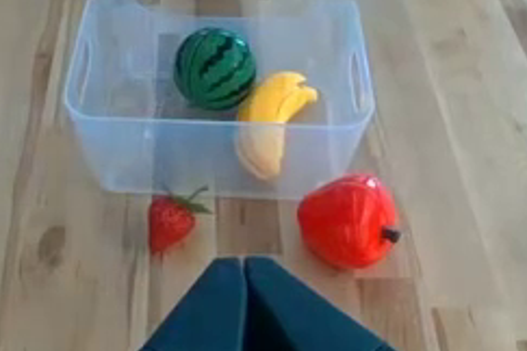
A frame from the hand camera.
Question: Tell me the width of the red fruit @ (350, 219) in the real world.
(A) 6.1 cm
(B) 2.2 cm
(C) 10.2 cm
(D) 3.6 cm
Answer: (A) 6.1 cm

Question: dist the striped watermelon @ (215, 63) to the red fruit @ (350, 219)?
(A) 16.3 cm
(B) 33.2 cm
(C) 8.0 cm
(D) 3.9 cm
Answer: (A) 16.3 cm

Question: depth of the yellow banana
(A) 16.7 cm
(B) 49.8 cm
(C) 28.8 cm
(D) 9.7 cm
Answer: (B) 49.8 cm

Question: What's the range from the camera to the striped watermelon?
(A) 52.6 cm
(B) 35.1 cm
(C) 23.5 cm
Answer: (A) 52.6 cm

